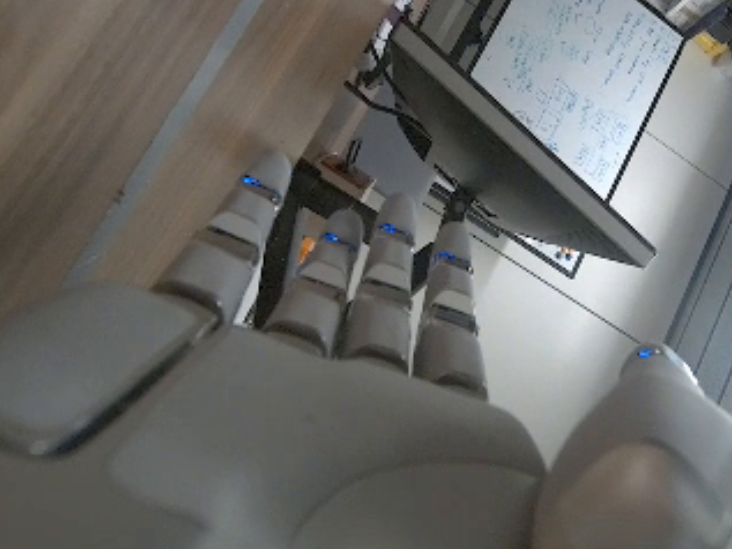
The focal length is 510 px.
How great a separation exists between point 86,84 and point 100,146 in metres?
0.029

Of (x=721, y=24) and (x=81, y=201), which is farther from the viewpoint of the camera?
(x=721, y=24)

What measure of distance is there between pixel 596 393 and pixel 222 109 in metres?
2.318

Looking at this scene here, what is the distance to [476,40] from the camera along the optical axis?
2095 millimetres

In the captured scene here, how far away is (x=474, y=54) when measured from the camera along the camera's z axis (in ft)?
6.841

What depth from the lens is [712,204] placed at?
2235 millimetres

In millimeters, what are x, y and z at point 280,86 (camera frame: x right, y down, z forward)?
(-51, -112, 338)

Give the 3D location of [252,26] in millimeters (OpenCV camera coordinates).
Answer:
(-51, -110, 256)

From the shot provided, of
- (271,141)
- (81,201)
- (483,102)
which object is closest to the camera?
(81,201)

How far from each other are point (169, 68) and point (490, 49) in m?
2.077

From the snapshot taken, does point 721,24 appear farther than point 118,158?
Yes

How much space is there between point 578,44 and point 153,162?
7.344 feet

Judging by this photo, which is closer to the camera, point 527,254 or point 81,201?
point 81,201

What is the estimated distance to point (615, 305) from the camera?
222.3 centimetres

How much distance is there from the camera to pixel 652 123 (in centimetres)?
225.3

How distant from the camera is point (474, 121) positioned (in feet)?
1.769

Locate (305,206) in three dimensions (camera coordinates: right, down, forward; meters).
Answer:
(-0.058, -0.069, 0.571)

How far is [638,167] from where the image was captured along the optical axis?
7.365 feet

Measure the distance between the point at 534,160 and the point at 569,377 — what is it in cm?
193.3

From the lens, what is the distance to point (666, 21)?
6.693ft

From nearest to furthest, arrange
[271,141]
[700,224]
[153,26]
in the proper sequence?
[153,26]
[271,141]
[700,224]

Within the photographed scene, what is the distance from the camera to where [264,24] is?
0.267 m

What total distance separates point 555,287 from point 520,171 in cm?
181.6
